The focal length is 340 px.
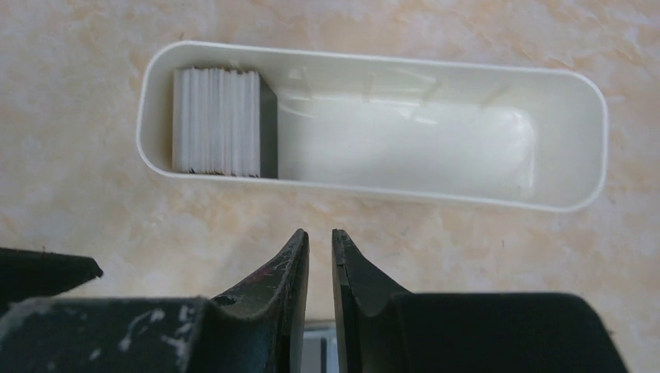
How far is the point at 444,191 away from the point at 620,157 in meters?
0.171

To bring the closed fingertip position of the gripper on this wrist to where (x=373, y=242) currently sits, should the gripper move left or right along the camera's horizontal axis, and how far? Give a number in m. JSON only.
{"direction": "right", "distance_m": 0.044}

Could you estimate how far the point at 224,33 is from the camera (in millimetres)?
332

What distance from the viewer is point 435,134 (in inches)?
12.58

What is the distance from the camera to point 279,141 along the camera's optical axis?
0.322m

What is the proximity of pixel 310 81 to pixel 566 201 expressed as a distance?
0.258m

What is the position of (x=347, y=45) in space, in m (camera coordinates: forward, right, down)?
(0.328, 0.017, -0.140)

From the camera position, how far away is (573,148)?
298 mm

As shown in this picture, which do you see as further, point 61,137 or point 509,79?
point 61,137

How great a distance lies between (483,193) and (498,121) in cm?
7.0

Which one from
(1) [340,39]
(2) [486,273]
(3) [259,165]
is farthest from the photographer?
(1) [340,39]

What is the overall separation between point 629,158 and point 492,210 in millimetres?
140

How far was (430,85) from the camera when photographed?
0.294 meters

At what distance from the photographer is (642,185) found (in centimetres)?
31.2

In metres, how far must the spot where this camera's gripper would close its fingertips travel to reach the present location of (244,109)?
0.157

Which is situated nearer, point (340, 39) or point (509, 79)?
point (509, 79)

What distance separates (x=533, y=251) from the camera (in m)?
0.309

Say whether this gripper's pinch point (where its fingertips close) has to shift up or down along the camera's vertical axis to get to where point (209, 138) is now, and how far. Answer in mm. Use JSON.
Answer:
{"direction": "up", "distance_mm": 60}

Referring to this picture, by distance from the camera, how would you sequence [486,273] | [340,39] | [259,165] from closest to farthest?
[259,165], [486,273], [340,39]

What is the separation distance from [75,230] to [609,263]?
1.656ft

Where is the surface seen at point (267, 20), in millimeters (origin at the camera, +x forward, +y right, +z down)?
(332, -62, -167)

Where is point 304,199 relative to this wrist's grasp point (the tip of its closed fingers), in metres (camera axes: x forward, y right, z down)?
(0.168, -0.020, -0.011)

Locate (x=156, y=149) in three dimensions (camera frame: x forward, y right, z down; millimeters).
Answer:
(257, -134, -30)

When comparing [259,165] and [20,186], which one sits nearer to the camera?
[259,165]

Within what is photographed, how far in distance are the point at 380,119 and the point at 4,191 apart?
37.2cm

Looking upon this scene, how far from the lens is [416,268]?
31.0 centimetres

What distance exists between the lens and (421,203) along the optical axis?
0.315 m
